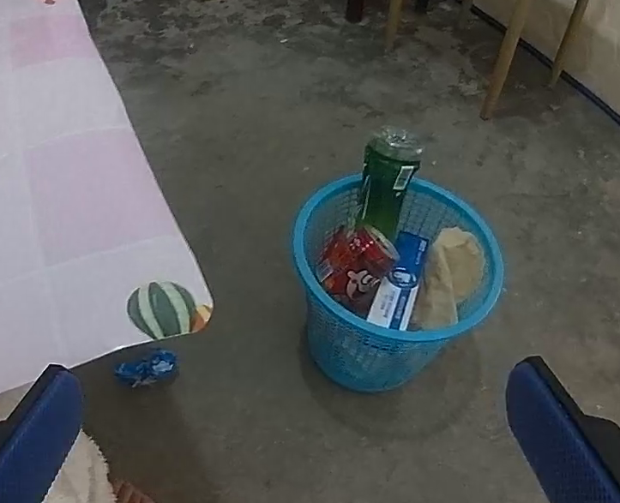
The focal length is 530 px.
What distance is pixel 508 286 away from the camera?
857 mm

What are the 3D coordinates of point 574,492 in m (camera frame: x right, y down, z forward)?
(0.047, 0.043, 0.078)

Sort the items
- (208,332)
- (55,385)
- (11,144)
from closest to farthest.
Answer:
1. (55,385)
2. (11,144)
3. (208,332)

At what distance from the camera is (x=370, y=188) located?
0.632 m

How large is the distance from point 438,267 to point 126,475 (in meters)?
0.473

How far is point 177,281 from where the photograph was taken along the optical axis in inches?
9.14

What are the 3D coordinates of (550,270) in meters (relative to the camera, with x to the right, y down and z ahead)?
(0.435, 0.038, 0.889)

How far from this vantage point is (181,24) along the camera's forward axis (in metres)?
1.328

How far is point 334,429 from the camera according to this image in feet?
2.213

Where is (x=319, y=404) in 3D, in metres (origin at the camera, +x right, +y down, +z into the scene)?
(0.014, 0.207, 0.698)

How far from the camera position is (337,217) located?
0.679m

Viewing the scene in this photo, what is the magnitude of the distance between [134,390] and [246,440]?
169 mm

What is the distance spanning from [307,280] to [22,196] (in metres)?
0.349

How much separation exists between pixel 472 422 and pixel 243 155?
0.638 metres

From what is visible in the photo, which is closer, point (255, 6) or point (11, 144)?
point (11, 144)

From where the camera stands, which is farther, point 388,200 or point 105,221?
point 388,200

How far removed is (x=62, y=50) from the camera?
356 mm

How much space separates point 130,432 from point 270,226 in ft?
1.359

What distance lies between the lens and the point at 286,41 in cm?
130.6

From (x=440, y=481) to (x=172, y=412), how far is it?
0.366 metres

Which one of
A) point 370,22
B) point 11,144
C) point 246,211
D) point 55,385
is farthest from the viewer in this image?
point 370,22

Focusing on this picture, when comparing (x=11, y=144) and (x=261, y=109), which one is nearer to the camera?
(x=11, y=144)

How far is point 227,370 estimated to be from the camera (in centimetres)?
71.6
